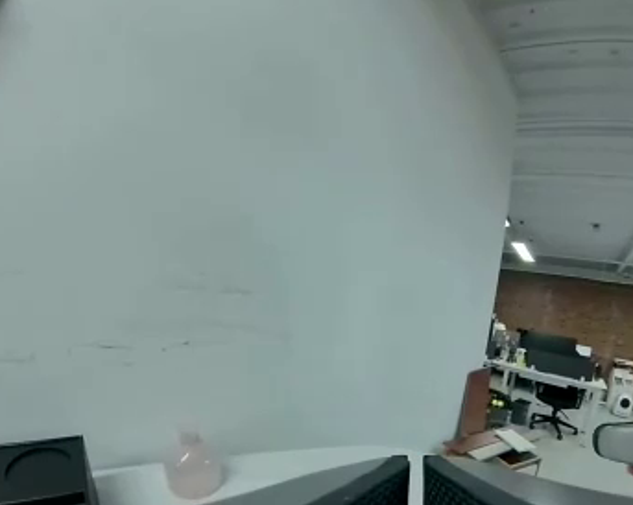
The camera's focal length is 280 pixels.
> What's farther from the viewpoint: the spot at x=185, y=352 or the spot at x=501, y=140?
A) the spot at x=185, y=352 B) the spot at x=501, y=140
B
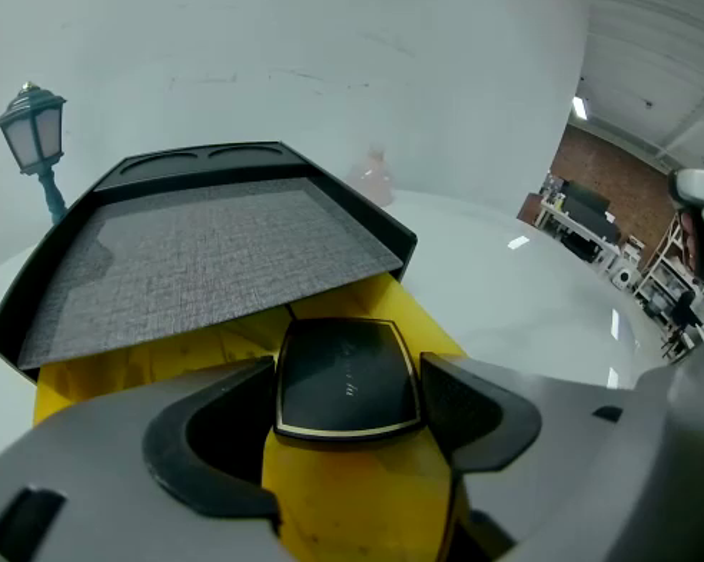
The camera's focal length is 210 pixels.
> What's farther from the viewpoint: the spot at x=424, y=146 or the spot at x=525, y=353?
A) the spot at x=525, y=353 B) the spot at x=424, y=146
B
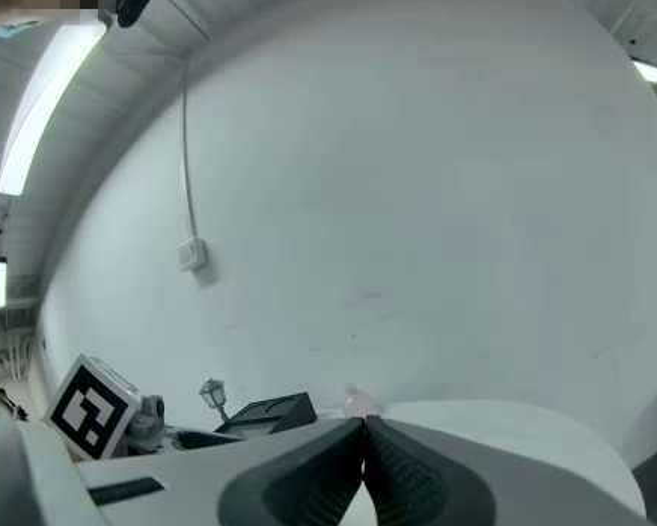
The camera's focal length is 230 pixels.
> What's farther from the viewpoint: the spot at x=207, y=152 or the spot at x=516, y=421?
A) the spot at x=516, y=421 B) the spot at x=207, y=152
B
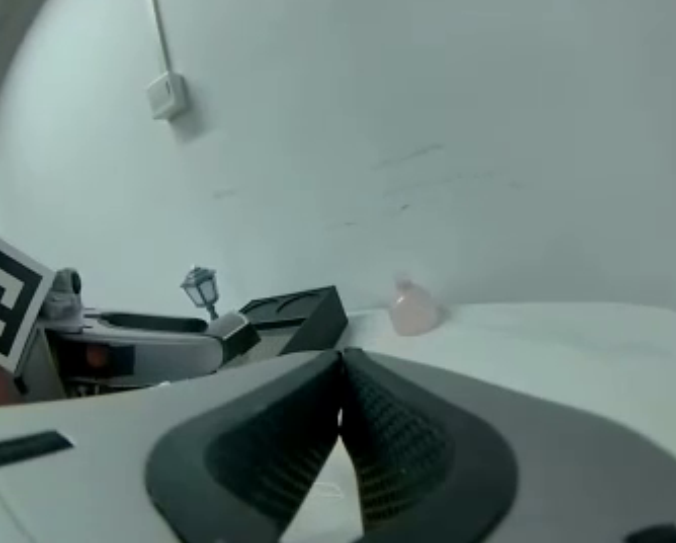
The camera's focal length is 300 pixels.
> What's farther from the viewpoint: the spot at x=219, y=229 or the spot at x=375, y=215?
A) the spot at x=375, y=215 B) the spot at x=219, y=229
B
